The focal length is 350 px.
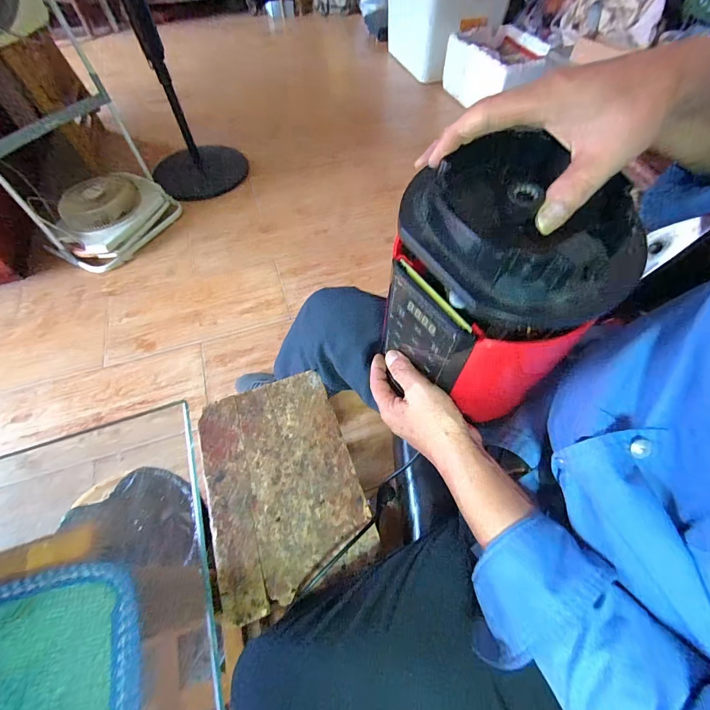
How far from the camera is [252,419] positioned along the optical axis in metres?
0.597

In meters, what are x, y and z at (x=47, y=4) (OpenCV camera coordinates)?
(-0.883, -1.005, 0.995)

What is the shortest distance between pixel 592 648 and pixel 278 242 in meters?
1.423

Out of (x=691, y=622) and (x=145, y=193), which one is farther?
(x=145, y=193)

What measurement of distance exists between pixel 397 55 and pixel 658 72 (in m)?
2.603

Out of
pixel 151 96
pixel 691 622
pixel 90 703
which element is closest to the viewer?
pixel 90 703

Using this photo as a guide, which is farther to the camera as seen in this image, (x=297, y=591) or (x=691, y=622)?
(x=297, y=591)

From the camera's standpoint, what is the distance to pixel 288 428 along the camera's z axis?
0.585m

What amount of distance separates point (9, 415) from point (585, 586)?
138.6 centimetres

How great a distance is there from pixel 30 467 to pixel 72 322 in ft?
1.672

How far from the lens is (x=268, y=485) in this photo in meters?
0.538

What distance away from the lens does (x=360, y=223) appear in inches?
57.50

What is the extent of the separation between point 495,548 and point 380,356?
231 mm

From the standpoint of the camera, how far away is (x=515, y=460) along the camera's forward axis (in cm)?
35.9

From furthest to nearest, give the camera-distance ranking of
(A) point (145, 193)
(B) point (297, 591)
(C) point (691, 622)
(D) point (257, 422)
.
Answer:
1. (A) point (145, 193)
2. (D) point (257, 422)
3. (B) point (297, 591)
4. (C) point (691, 622)

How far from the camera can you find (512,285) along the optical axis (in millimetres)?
239

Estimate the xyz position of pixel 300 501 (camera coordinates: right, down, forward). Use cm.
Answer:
(-8.3, 22.2, 52.6)

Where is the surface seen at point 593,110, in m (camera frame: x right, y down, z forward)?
(0.163, -0.167, 0.237)

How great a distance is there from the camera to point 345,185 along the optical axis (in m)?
1.615

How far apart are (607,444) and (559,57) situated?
222.8cm

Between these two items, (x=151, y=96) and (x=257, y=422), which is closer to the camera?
(x=257, y=422)

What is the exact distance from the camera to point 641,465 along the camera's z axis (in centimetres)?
24.9

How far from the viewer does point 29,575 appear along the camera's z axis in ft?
0.731
